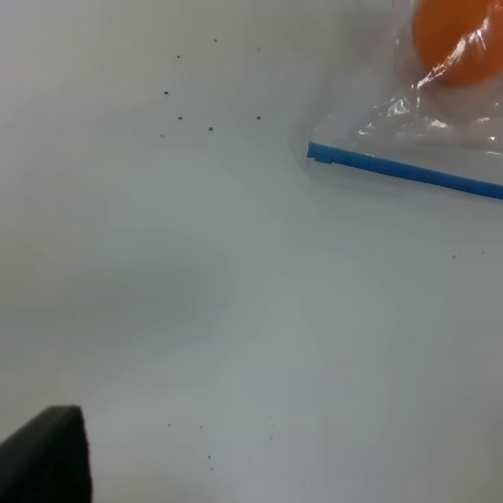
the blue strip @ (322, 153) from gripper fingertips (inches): 7
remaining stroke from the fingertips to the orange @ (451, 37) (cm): 18
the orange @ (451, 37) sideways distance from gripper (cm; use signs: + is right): 6
